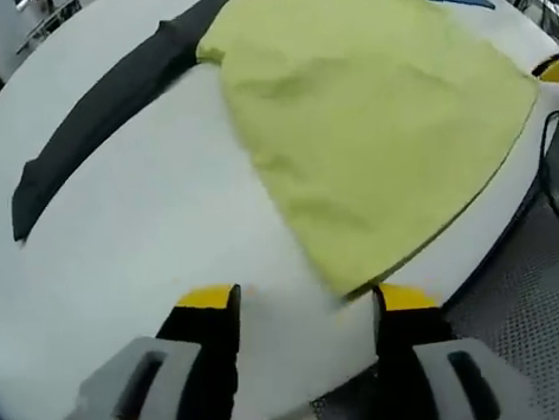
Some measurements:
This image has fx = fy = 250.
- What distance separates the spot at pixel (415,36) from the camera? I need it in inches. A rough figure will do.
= 8
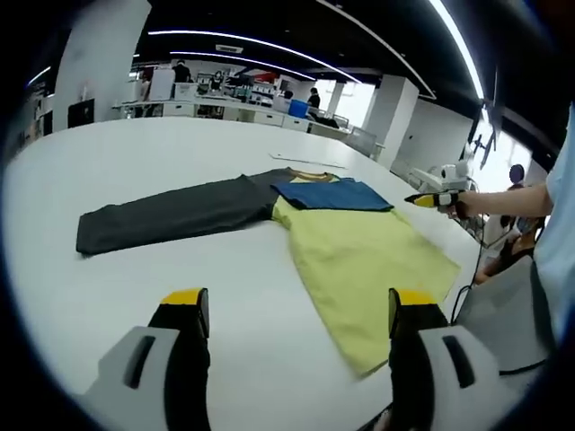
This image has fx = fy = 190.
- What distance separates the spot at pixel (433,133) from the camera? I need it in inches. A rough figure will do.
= 140
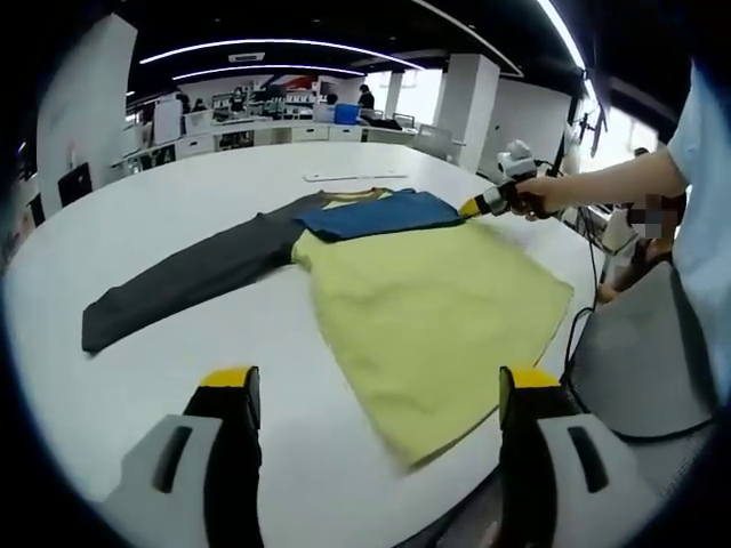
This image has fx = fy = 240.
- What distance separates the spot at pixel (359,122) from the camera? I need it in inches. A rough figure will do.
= 95
